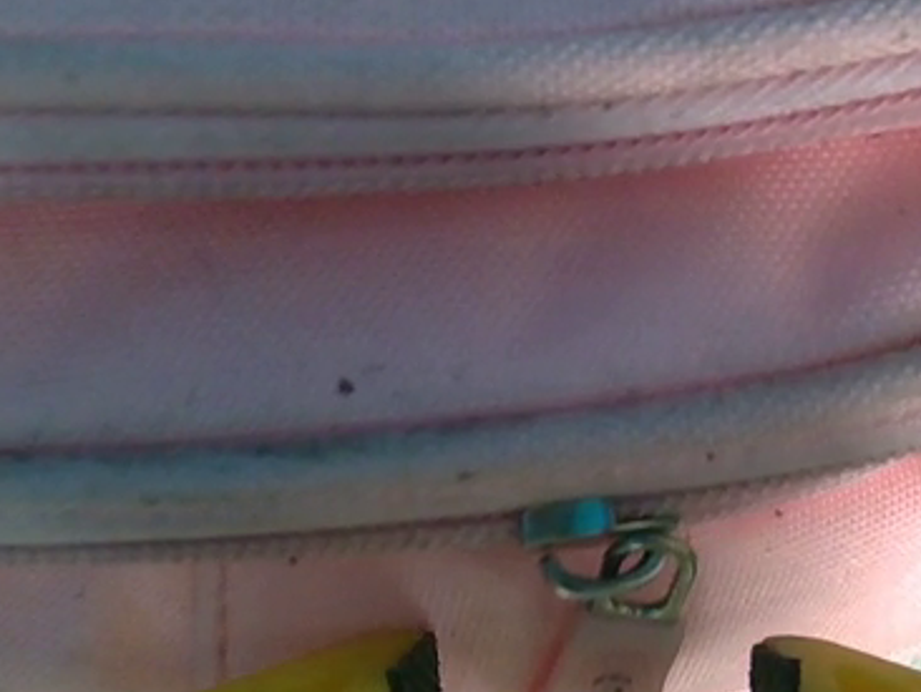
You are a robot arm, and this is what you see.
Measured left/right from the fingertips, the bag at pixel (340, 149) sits 0.7 in left.
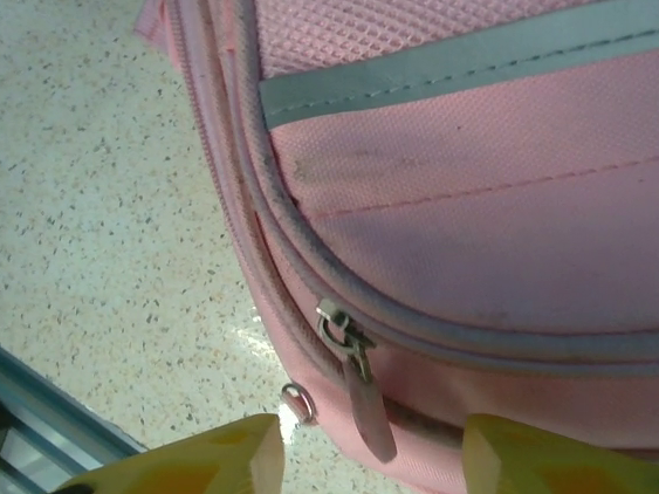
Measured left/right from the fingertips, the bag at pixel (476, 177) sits 0.7 in right.
